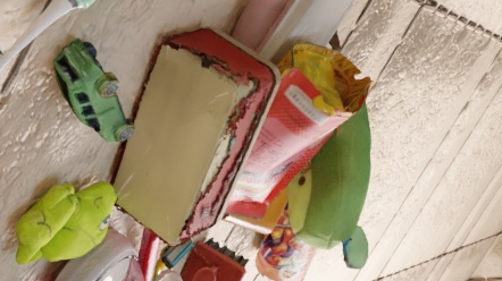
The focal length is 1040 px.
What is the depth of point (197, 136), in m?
0.803
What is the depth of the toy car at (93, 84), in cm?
73.1
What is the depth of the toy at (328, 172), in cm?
104.2
